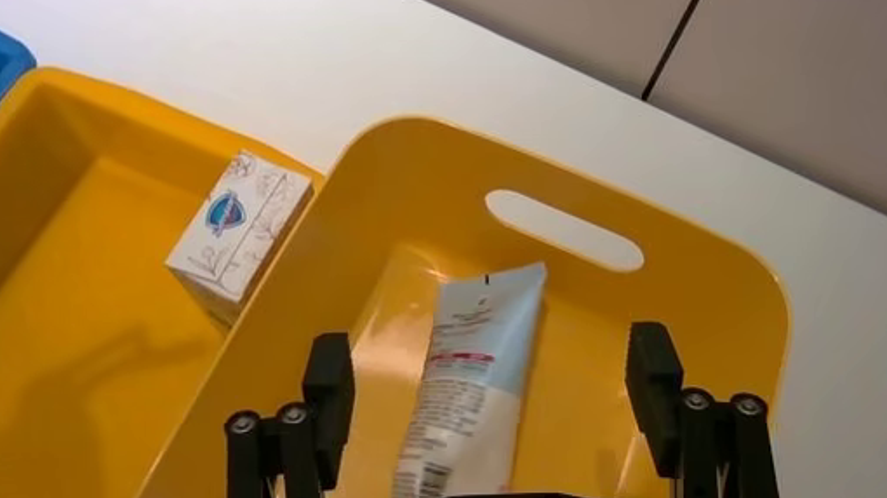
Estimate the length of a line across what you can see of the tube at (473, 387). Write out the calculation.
Physical size ≈ 5.2 cm
Endpoints: (421, 377), (522, 397)
Size in pixels = √((522 - 421)² + (397 - 377)²) = 103 px
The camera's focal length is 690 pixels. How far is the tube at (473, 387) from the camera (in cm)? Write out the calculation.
Distance from the camera = focal length · physical size / size in pixels = 690 · 5.2 / 103 = 34.8 cm
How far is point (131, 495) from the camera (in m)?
0.34
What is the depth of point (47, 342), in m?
0.36
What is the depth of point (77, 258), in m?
0.38
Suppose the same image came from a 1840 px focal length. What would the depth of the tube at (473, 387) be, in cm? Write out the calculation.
Distance from the camera = focal length · physical size / size in pixels = 1840 · 5.2 / 103 = 92.9 cm
